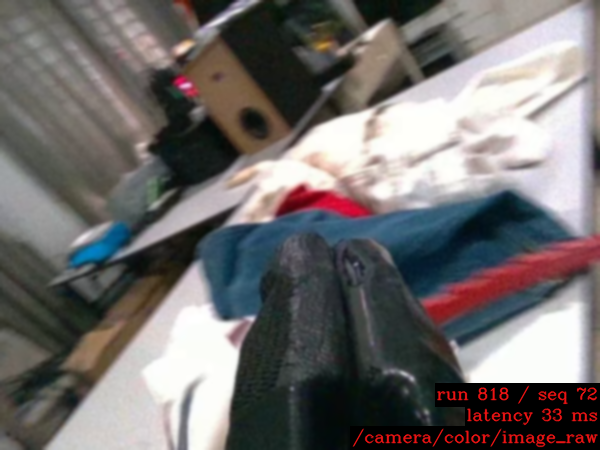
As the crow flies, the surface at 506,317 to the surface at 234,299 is 25 cm.
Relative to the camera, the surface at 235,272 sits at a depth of 46 cm.
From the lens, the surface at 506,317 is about 31 cm away.
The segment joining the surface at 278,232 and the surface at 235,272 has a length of 7 cm.
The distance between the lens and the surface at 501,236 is 34 cm.
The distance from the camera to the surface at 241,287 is 43 cm.
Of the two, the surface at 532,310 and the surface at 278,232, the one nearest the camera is the surface at 532,310.
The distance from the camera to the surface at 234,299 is 44 cm.
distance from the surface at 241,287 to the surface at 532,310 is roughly 26 cm
